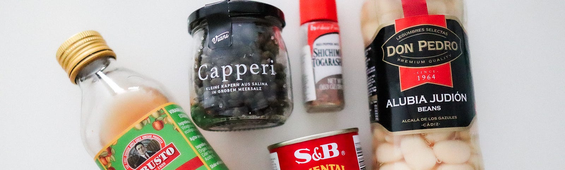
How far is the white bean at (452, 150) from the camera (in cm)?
38.7
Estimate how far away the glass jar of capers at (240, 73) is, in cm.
39.5
